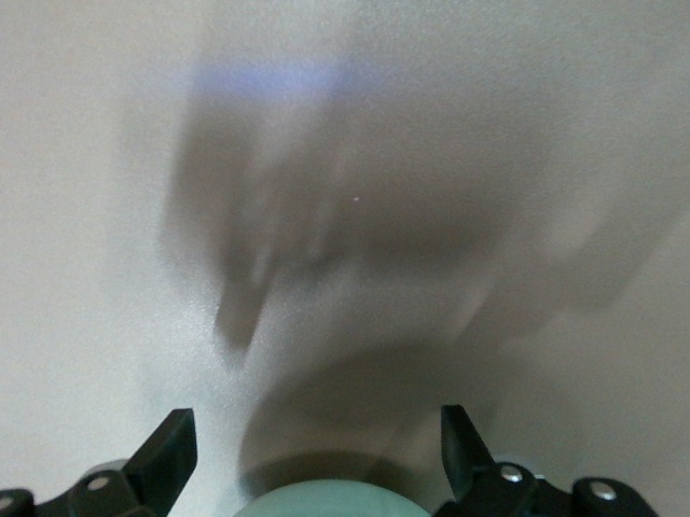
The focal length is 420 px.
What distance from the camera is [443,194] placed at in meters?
0.128

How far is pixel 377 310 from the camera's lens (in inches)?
5.90

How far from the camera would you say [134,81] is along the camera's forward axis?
0.116m

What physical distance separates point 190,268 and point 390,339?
0.251 ft

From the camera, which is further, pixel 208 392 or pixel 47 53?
pixel 208 392

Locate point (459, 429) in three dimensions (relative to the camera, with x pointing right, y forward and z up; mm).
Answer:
(35, 130, -53)

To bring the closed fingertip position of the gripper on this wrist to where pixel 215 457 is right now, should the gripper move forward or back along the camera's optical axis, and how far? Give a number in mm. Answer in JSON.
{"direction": "forward", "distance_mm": 31}

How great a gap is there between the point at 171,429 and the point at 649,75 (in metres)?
0.171

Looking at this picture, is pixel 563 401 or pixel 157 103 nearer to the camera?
pixel 157 103

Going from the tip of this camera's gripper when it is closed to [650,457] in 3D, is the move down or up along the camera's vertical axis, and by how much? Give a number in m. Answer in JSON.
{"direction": "down", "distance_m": 0.027}

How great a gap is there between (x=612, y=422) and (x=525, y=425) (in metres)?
0.036

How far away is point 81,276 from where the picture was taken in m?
0.148

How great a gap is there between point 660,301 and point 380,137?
113mm

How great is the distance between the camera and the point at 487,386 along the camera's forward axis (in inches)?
6.52

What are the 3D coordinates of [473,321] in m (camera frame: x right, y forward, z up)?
(0.046, 0.151, -0.022)

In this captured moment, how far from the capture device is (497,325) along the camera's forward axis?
5.94 inches

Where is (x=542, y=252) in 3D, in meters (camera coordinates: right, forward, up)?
(0.064, 0.136, 0.003)

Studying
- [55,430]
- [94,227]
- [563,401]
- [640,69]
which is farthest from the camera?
[55,430]

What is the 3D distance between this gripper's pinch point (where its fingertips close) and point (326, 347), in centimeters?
2.7

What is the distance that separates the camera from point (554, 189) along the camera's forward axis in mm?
125

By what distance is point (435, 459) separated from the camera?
0.189m

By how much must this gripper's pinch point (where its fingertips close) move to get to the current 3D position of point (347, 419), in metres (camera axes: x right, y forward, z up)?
(0.011, 0.014, -0.008)

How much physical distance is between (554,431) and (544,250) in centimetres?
9.0

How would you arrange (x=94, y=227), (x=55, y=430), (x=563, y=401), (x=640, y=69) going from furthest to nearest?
(x=55, y=430), (x=563, y=401), (x=94, y=227), (x=640, y=69)

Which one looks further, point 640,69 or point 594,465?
point 594,465

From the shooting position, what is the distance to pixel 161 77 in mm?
115

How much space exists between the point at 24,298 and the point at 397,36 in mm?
159
